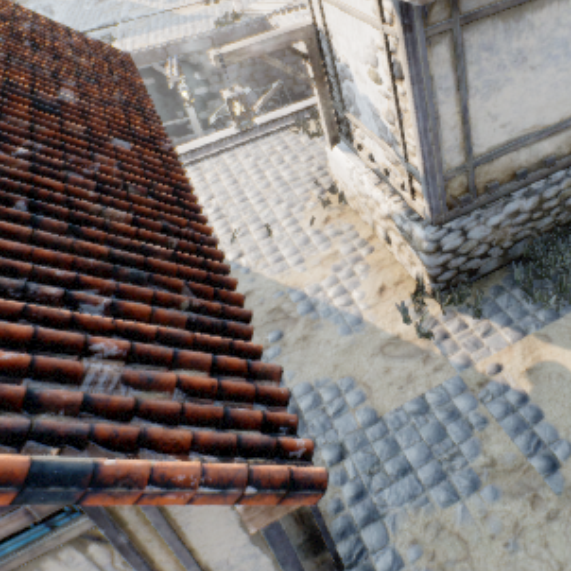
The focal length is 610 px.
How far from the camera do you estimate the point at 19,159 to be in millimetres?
4396

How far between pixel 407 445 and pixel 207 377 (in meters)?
3.72

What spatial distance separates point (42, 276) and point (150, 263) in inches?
29.3

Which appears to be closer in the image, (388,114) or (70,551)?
(70,551)

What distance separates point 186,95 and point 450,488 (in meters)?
14.9

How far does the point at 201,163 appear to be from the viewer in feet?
40.4

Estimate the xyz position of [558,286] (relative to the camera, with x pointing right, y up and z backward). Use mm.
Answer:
(3412, -2, -7173)

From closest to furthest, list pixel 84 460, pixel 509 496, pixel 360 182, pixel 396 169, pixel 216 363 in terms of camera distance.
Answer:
1. pixel 84 460
2. pixel 216 363
3. pixel 509 496
4. pixel 396 169
5. pixel 360 182

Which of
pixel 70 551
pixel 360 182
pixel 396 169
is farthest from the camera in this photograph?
pixel 360 182

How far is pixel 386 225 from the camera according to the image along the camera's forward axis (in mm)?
8395

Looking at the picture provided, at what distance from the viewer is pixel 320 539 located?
5.01 metres

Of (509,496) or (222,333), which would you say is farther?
(509,496)

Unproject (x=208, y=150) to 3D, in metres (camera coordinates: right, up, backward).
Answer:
(-1.51, 2.86, -12.61)

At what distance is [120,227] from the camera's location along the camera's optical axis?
427cm

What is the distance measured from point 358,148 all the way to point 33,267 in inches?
247

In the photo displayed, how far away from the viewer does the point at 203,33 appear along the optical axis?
1877cm

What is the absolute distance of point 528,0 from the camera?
5.91 meters

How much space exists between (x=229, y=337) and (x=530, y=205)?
519 centimetres

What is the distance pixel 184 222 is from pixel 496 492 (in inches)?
152

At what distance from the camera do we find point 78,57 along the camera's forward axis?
739 cm

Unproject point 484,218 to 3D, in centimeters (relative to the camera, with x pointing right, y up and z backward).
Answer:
(254, 86, -733)

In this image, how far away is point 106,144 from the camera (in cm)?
543

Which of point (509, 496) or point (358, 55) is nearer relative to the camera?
point (509, 496)
